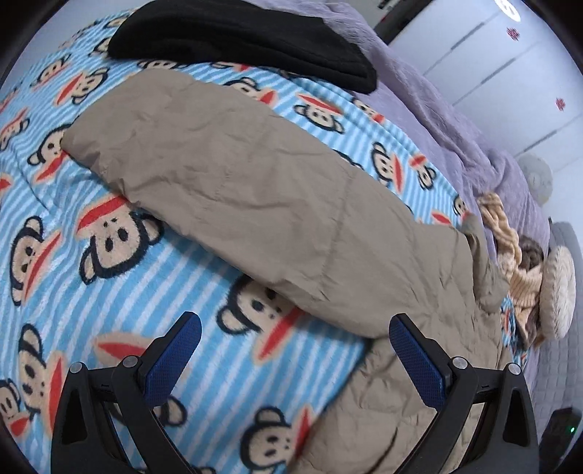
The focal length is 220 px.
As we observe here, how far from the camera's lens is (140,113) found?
130mm

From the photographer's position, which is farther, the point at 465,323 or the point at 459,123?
the point at 459,123

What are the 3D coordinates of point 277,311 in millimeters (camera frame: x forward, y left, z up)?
(165, 12, -47)

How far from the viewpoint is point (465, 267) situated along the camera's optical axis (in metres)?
0.269

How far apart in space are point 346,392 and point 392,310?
0.082 meters

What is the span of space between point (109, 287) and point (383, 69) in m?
0.661

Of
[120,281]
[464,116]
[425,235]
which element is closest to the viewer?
[120,281]

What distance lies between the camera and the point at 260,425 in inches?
5.06

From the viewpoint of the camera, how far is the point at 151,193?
0.129 metres

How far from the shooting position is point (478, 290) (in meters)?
0.298

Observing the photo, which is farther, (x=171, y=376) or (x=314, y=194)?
(x=314, y=194)

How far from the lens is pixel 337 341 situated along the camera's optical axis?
0.179m

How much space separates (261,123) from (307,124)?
7.8 cm

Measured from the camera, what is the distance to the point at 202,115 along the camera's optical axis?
0.503 ft

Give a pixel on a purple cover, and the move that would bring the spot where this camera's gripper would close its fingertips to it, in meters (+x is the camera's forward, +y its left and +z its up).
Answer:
(455, 127), offset (0.334, -0.479, 0.395)

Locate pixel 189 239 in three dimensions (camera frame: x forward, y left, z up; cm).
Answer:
(13.7, 6.9, 0.7)

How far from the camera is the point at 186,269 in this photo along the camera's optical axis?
143 millimetres

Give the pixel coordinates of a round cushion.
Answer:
(557,291)

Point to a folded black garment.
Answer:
(237, 37)

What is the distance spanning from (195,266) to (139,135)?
0.115 meters
